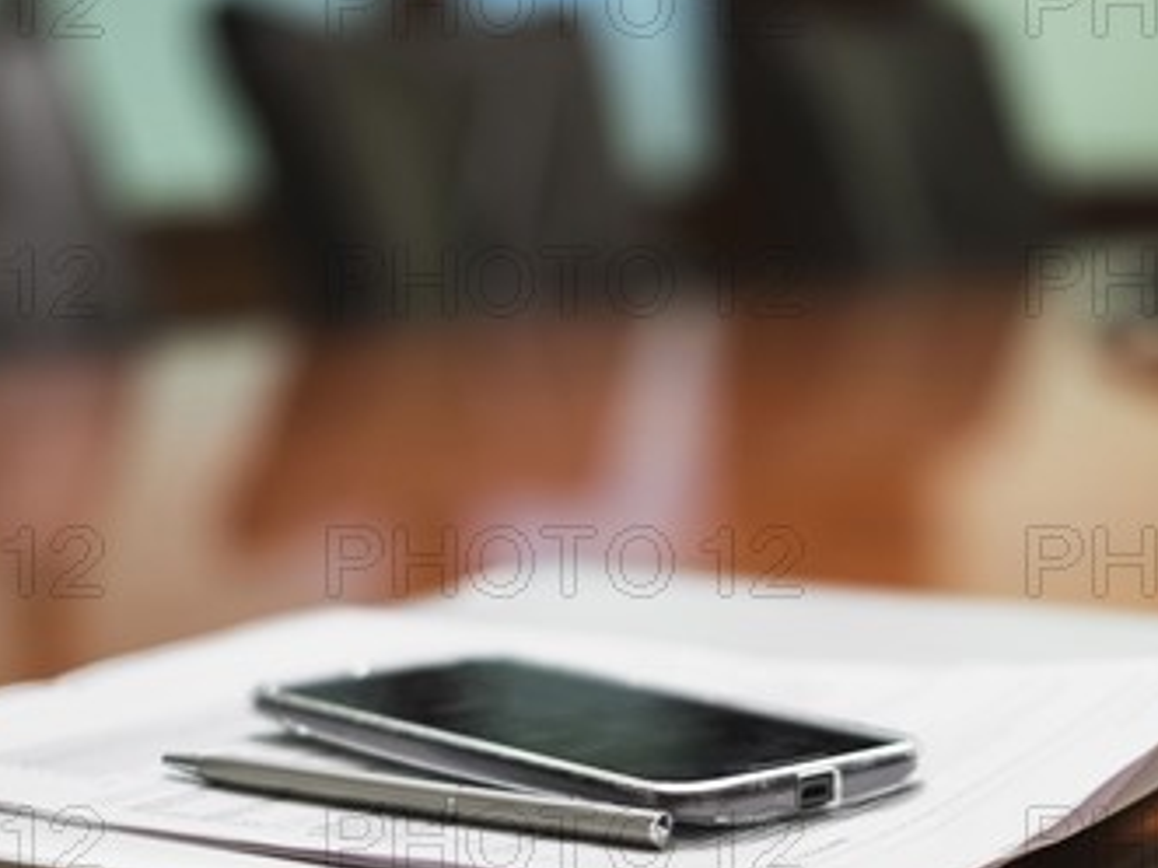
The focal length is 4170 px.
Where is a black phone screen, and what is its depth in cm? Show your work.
Position in the image: (585, 722)
Opposite edges: (285, 687), (886, 743)
Size in pixels = √((886 - 285)² + (743 - 687)²) = 604 px
True size ≈ 13.1 cm
Depth = focal length · true size / size in pixels = 4170 · 13.1 / 604 = 90.4 cm
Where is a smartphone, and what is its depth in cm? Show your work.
Position in the image: (599, 736)
Opposite edges: (257, 694), (907, 778)
Size in pixels = √((907 - 257)² + (778 - 694)²) = 655 px
True size ≈ 13.9 cm
Depth = focal length · true size / size in pixels = 4170 · 13.9 / 655 = 88.5 cm
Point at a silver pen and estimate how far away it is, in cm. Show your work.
Position in the image: (435, 799)
Opposite edges: (166, 764), (666, 831)
Size in pixels = √((666 - 166)² + (831 - 764)²) = 504 px
True size ≈ 10.3 cm
Depth = focal length · true size / size in pixels = 4170 · 10.3 / 504 = 85.2 cm
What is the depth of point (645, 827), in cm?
82.9
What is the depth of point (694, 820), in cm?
84.1
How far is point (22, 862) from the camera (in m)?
0.839
